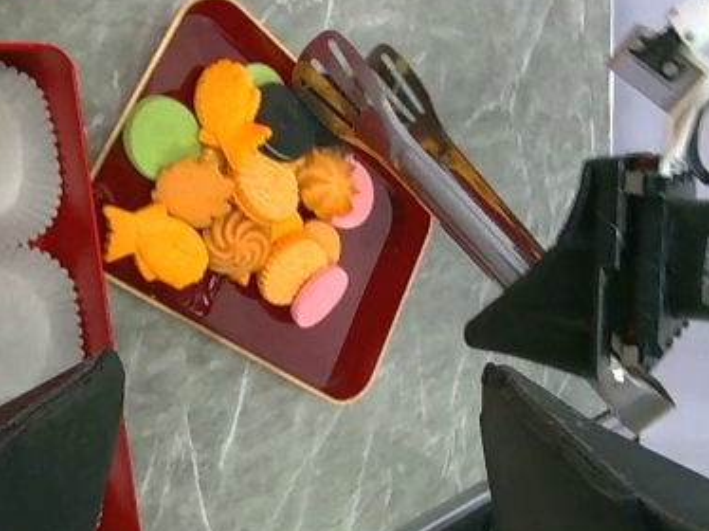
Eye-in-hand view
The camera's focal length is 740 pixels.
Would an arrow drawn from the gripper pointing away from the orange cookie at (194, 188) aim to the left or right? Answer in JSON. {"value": "right"}
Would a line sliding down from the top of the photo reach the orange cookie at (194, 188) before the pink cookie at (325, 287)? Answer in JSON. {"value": "yes"}
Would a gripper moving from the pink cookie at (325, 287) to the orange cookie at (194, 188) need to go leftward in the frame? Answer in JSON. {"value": "yes"}
